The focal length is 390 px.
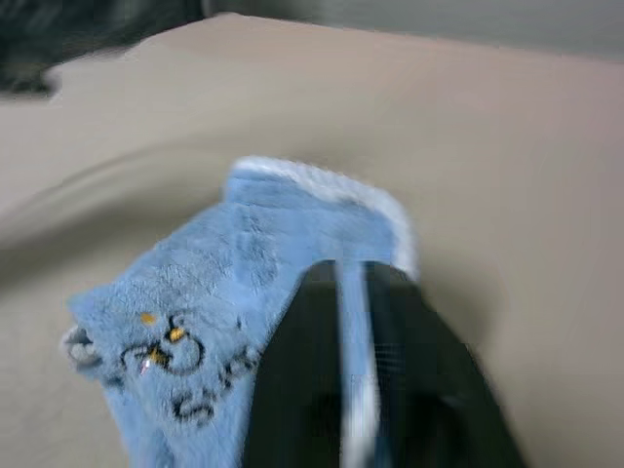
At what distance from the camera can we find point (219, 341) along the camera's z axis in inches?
6.31

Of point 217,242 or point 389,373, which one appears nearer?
point 389,373

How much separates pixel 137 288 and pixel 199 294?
0.092 ft

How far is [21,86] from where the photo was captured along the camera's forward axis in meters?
0.166

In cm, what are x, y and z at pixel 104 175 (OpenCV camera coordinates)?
(-16.7, -4.8, 31.5)

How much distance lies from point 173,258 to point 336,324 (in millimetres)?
135

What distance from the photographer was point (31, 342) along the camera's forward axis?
0.666 feet

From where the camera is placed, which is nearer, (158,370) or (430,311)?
(430,311)

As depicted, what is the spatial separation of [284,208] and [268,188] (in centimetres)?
1.1

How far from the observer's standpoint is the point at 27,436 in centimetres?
17.0

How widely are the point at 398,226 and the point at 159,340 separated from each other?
0.108 meters

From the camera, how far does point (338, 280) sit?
8.5 centimetres

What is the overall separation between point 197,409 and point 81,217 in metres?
0.195

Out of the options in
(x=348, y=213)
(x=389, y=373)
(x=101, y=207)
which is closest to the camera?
(x=389, y=373)

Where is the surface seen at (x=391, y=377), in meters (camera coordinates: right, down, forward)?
(0.014, 0.025, 0.065)

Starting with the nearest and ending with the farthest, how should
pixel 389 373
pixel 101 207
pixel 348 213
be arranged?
pixel 389 373
pixel 348 213
pixel 101 207

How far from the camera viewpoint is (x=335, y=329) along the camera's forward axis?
2.66 inches

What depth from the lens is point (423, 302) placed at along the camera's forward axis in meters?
0.076

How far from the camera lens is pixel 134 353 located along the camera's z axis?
15.7 cm

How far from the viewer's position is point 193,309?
17.0cm

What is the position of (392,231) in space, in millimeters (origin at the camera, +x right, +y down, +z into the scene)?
(30, -1, 136)

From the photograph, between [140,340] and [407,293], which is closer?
[407,293]
